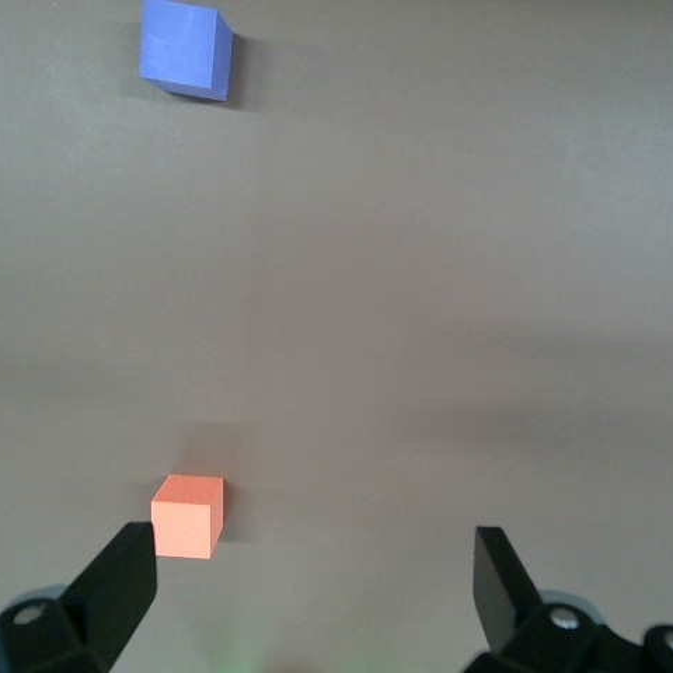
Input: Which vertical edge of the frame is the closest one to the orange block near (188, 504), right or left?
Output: Left
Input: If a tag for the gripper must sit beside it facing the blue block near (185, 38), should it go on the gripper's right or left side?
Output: Left
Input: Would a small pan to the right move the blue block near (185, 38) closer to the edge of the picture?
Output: Yes
